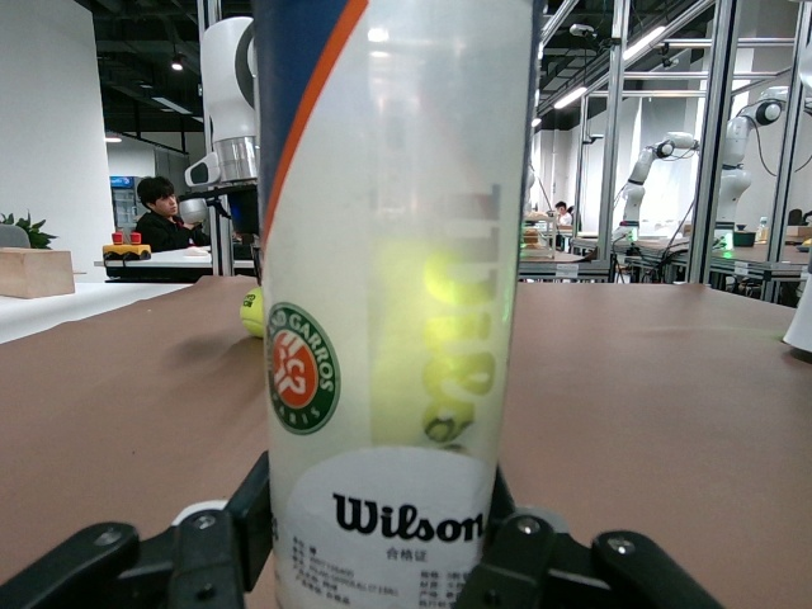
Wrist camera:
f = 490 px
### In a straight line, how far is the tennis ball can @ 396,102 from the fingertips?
Close to 0.127 m.

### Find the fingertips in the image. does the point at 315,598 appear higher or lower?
In the image, the point at 315,598 appears lower than the fingertips.

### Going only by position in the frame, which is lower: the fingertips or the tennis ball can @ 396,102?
In the frame, the fingertips appear lower than the tennis ball can @ 396,102.

